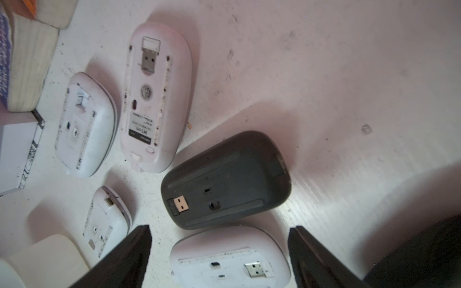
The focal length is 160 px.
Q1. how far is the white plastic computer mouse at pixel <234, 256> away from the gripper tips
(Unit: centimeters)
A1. Roughly 5.3 centimeters

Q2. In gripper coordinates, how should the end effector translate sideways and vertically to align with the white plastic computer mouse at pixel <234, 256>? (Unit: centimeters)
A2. 0.9 centimeters to the right, 4.9 centimeters down

